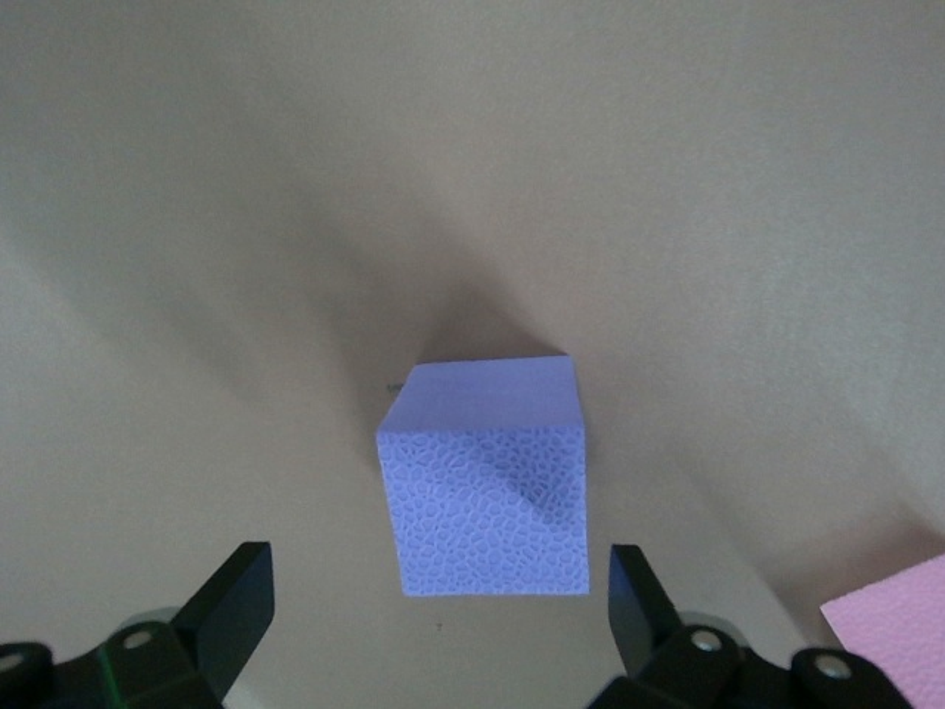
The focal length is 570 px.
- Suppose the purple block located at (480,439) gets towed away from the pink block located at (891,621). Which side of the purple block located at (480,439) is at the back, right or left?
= right
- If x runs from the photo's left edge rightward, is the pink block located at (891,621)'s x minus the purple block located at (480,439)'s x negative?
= no
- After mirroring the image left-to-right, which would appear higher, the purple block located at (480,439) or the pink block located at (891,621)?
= the purple block
